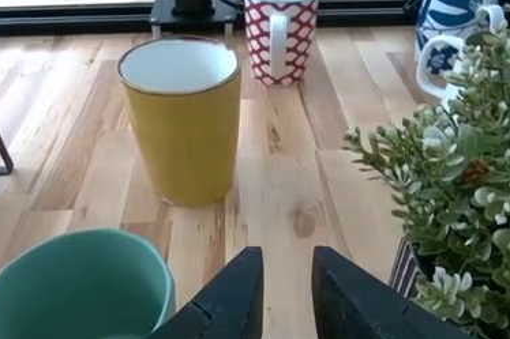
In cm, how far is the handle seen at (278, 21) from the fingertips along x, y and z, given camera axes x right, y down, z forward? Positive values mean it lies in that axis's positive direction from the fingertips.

(1.7, -19.5, 34.6)

